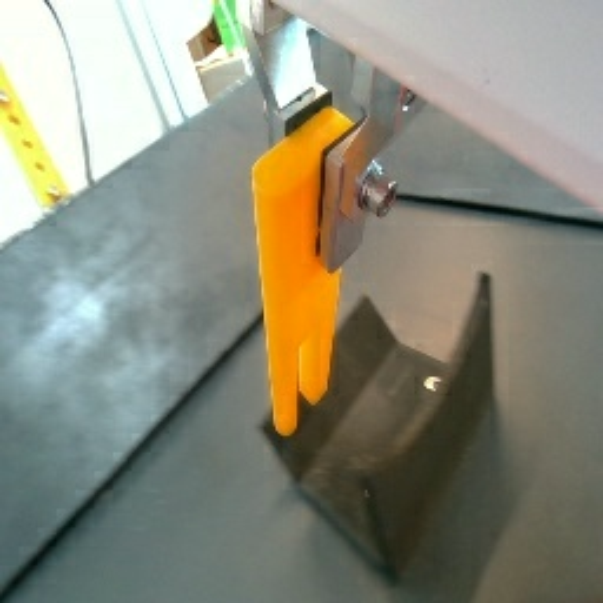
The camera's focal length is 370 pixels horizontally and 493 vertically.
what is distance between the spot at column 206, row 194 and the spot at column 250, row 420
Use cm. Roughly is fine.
21 cm

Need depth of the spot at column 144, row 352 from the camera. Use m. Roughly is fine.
0.35 m

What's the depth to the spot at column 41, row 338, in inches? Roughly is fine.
13 in

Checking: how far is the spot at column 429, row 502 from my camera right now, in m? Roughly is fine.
0.21 m

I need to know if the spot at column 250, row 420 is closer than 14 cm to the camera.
Nope

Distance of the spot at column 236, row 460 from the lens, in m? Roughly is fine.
0.29 m

